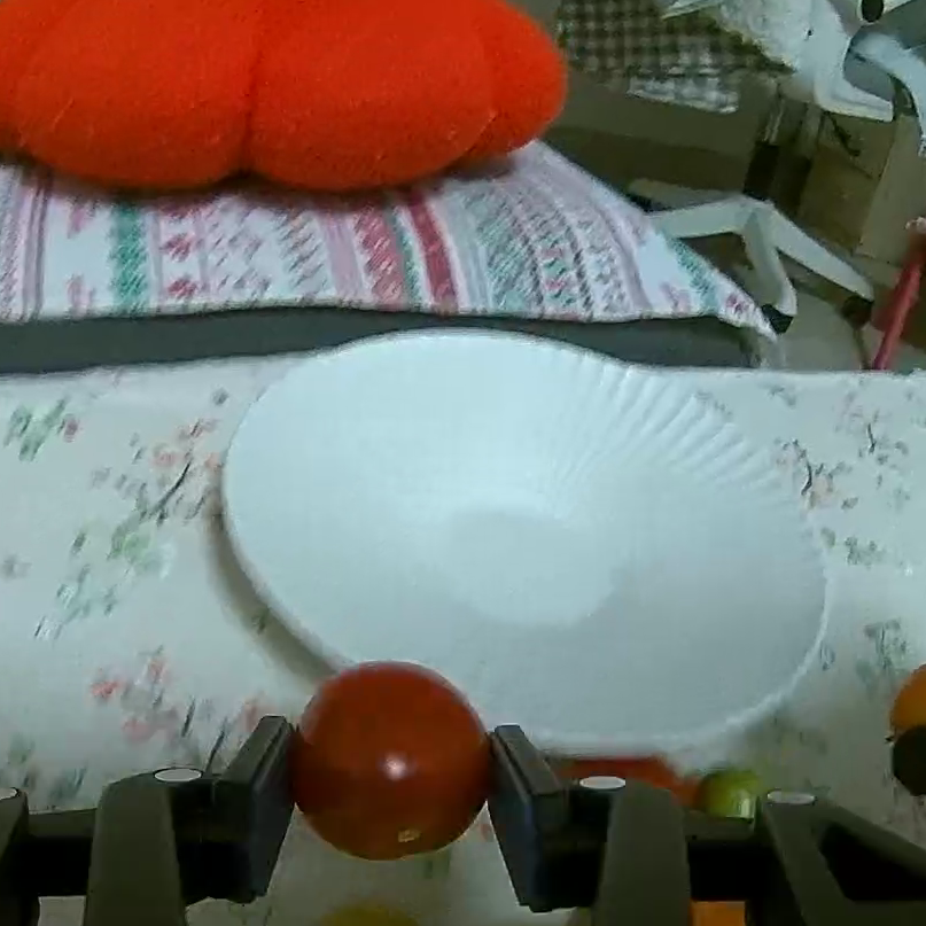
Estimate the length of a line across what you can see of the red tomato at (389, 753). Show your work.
Real size ≈ 3.4 cm
Edges: (389, 663), (389, 860)
Size in the image = 860 − 663 = 197 px
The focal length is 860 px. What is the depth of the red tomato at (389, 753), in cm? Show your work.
Depth = focal length × real size ÷ size in the image = 860 × 3.4 ÷ 197 = 14.8 cm
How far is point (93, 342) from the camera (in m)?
0.356
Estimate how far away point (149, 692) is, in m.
0.250
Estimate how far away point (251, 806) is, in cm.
10.9
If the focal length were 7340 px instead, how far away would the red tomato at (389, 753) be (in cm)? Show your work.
Depth = focal length × real size ÷ size in the image = 7340 × 3.4 ÷ 197 = 126.7 cm
